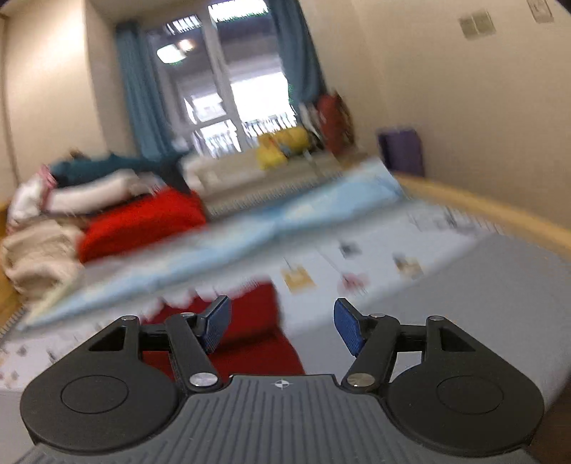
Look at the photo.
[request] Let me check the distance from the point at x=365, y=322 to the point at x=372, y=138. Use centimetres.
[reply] About 163.9 centimetres, straight-line.
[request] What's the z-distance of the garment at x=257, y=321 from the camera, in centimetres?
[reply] 50.8 centimetres or so.
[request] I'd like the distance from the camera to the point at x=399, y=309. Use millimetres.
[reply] That's 454 millimetres.
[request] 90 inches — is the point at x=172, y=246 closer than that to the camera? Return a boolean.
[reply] True
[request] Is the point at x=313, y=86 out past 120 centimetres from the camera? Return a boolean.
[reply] True
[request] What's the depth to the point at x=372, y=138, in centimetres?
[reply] Roughly 150.4 centimetres from the viewpoint.
